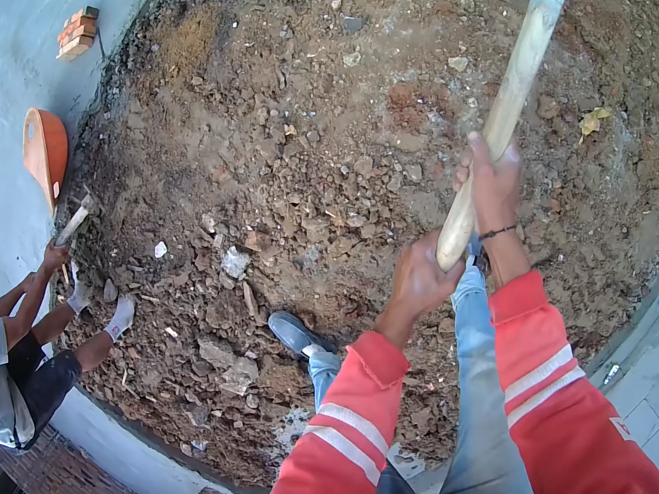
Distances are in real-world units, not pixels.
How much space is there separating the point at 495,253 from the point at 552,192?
0.777 metres

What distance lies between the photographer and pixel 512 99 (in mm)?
278

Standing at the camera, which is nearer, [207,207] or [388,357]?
[388,357]

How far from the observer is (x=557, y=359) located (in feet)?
0.791

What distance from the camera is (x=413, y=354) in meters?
1.062

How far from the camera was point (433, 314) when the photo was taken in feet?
3.300

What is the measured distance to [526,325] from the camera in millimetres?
267

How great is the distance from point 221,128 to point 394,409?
0.887 m

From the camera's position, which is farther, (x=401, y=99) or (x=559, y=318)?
(x=401, y=99)

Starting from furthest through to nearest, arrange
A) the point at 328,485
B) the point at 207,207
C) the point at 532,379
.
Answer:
the point at 207,207
the point at 532,379
the point at 328,485

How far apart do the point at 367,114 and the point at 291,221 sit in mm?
386

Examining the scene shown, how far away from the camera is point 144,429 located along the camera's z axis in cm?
163.3

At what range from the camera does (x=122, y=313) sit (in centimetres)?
106.4

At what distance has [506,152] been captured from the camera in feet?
1.002

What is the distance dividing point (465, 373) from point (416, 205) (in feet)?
1.672

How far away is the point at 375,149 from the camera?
825 mm

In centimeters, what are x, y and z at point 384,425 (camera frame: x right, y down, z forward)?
(6.3, 20.6, 30.2)

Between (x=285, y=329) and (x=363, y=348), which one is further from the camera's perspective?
(x=285, y=329)

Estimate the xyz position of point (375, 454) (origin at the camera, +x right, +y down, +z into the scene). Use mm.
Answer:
(50, 232, 279)

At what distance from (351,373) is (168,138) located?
0.947 meters

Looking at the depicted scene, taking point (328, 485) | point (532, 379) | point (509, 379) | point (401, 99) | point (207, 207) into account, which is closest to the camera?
point (328, 485)

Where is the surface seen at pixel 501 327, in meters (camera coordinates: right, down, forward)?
(0.197, 0.091, 0.300)

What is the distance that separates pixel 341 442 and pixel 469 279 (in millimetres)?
608
